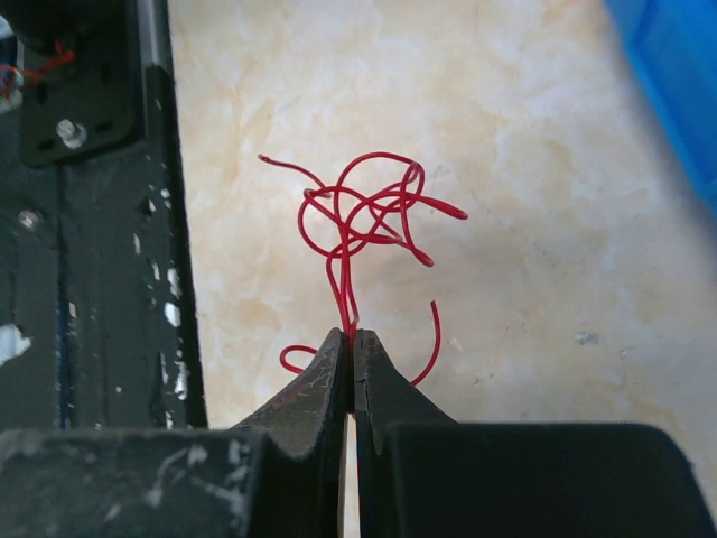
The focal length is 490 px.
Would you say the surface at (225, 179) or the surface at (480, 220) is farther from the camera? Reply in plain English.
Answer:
That's the surface at (225, 179).
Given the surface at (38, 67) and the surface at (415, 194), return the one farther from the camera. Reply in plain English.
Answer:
The surface at (38, 67) sits farther back.
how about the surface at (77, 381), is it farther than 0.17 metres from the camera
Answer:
Yes
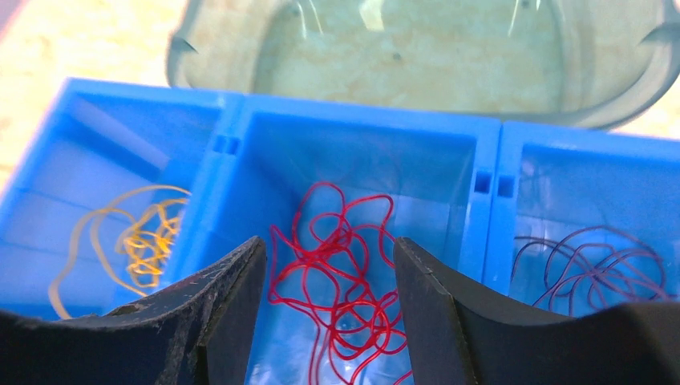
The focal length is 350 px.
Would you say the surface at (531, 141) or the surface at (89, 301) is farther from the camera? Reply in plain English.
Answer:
That's the surface at (89, 301).
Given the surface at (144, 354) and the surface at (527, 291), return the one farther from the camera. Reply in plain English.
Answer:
The surface at (527, 291) sits farther back.
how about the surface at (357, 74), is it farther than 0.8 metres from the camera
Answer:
No
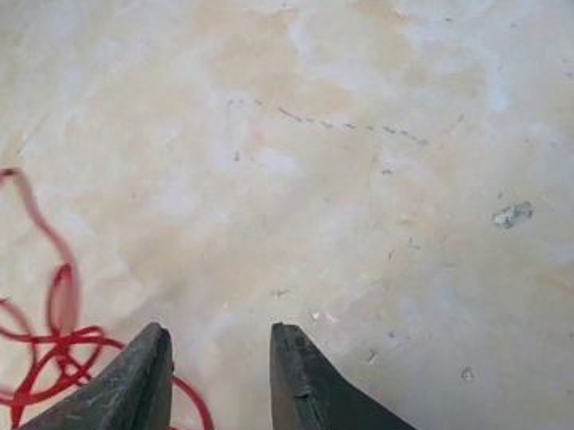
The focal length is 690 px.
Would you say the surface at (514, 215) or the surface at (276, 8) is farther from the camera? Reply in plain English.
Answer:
That's the surface at (276, 8).
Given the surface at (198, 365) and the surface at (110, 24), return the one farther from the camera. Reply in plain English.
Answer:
The surface at (110, 24) sits farther back.
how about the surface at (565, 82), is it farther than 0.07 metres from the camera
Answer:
Yes
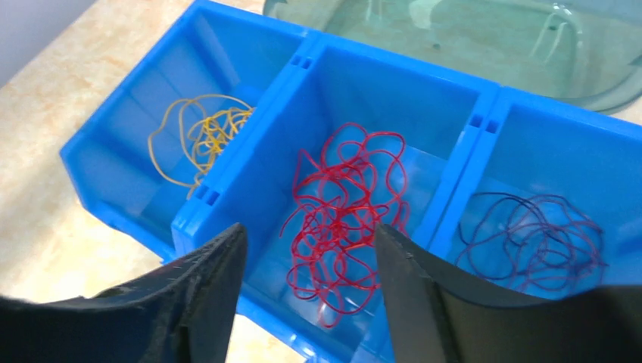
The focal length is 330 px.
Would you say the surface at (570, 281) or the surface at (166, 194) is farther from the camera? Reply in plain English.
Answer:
That's the surface at (166, 194).
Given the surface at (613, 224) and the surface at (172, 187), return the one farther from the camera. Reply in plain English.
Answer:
The surface at (172, 187) sits farther back.
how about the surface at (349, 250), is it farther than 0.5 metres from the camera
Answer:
No
